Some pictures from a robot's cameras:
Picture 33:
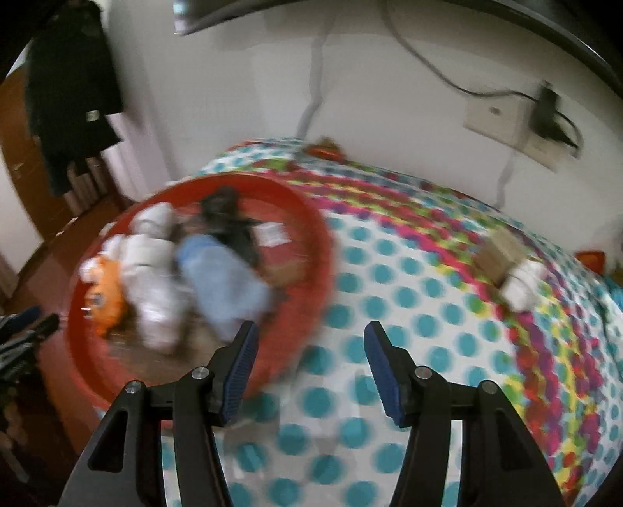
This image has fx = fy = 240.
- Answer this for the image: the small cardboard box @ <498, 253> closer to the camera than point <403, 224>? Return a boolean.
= true
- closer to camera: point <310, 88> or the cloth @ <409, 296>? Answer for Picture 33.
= cloth @ <409, 296>
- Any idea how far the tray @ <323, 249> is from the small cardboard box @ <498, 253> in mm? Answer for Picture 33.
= 193
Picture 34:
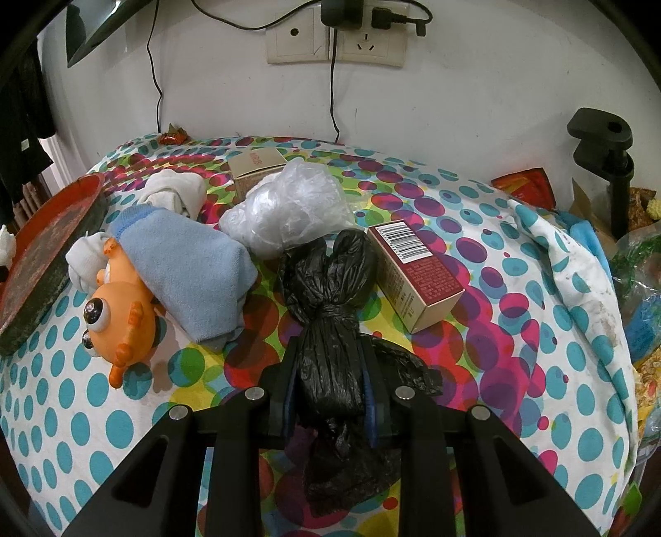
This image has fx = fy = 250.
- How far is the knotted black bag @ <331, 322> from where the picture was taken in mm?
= 118
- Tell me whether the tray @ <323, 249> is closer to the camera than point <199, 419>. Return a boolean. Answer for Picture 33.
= false
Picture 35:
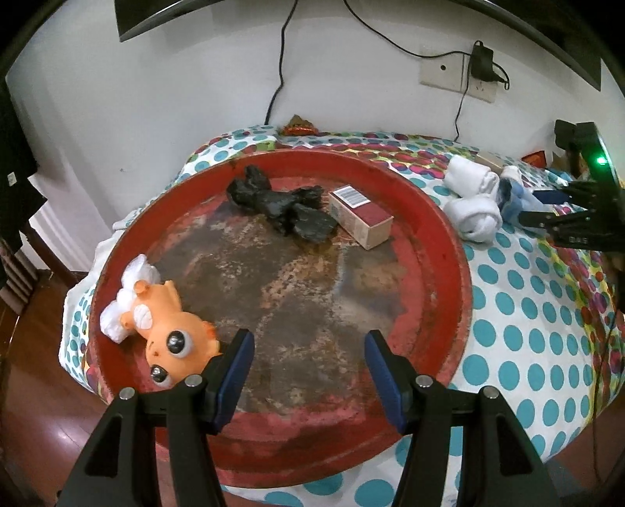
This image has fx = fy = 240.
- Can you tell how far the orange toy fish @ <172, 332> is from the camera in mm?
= 120
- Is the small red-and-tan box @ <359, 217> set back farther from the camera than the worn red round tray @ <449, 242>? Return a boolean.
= true
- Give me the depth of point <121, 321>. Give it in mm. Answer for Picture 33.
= 200
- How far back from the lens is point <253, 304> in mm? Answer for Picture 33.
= 184
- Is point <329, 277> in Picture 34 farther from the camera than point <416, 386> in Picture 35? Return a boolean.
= true
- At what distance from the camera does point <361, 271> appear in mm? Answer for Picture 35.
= 196
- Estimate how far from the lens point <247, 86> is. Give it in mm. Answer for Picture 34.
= 276
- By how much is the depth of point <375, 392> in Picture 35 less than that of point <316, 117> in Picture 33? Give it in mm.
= 261
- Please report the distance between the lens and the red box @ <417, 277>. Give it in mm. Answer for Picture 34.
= 129
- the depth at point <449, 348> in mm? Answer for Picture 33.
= 179
